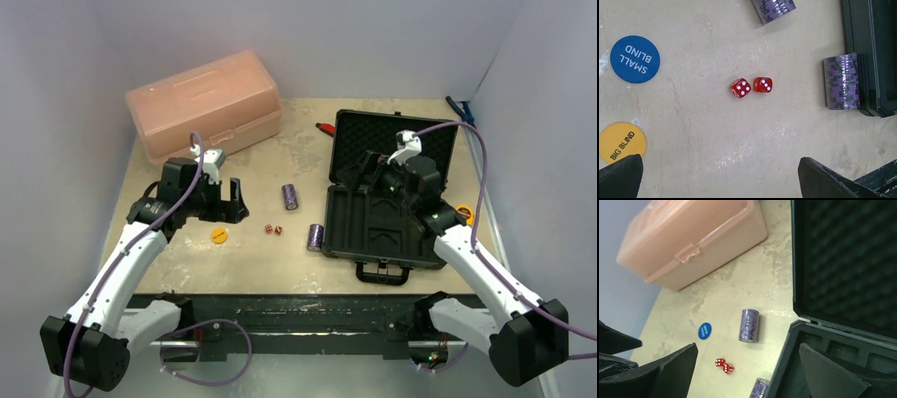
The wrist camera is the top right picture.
Determine whether the blue disc at column 634, row 59 is narrower than 10 centimetres.
Answer:
yes
If I drew a straight line from the blue disc at column 634, row 59 to the orange disc at column 621, row 142, how long would it be in centimeters?
Answer:
8.8
